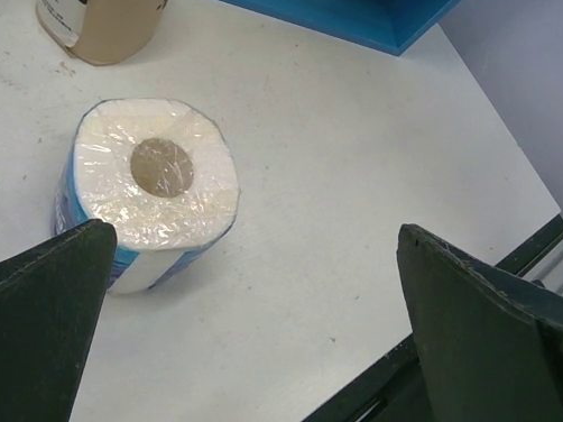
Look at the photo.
1. If I add a logo on one half, which half makes it overlap the blue-and-white plastic-wrapped paper towel roll, right or left?
left
2. Which way should the gripper drift, right or left, to bump into the blue-and-white plastic-wrapped paper towel roll?
left
